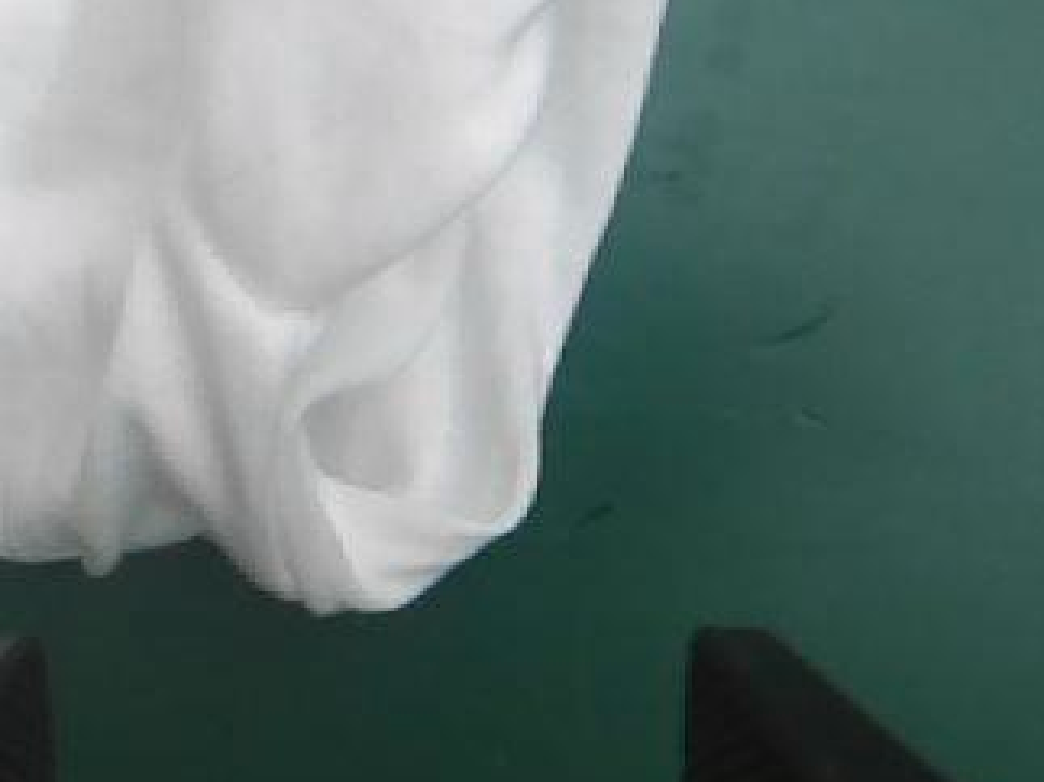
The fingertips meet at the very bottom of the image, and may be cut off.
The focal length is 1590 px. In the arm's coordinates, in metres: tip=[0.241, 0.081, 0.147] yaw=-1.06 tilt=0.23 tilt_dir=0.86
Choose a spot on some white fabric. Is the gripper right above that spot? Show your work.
White fabric: pixel (24, 95)
Where the gripper would land: (383, 545)
Error right in the picture ≈ -0.043 m
Error up in the picture ≈ 0.048 m
Picture right, in the arm's axes = (cos(yaw), sin(yaw)) = (cos(-1.06), sin(-1.06)) = (0.489, -0.872)
Picture up, in the arm's axes = (-sin(yaw), cos(yaw)) = (0.872, 0.489)
Move = error right × picture right + error up × picture up = -0.043 × (0.489, -0.872) + 0.048 × (0.872, 0.489) = (0.021, 0.061) m
Goal = tip + move = (0.241, 0.081) + (0.021, 0.061) = (0.262, 0.142) m
Length of the move = √(0.021² + 0.061²) = 0.065 m
Lined up (within 0.02 m)? 0.065 ≥ 0.02, so no
